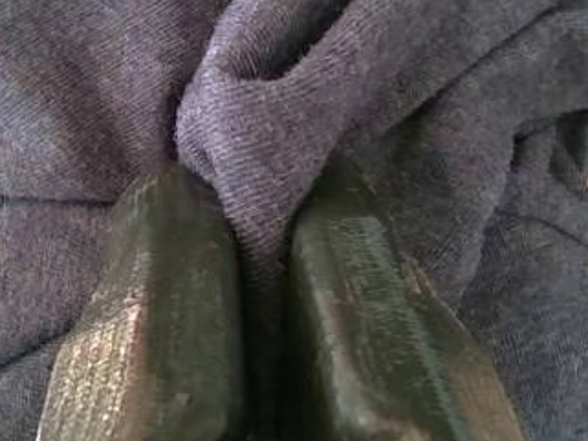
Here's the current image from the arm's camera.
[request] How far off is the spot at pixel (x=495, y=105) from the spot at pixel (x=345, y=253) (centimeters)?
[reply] 4.5 cm.
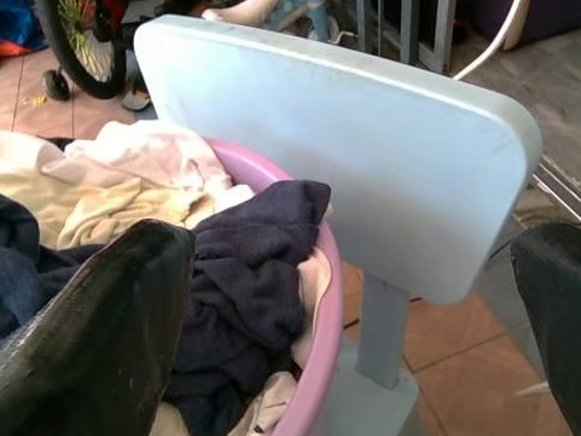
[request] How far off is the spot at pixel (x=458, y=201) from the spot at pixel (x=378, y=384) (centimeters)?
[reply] 30.6 cm.
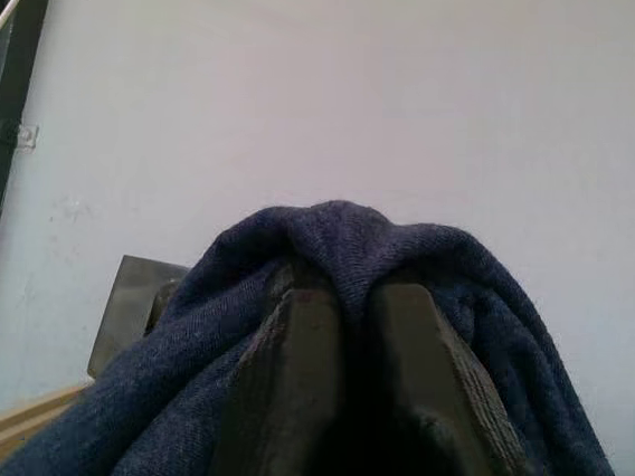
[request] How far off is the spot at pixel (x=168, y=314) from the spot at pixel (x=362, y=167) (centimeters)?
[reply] 51.1 cm.
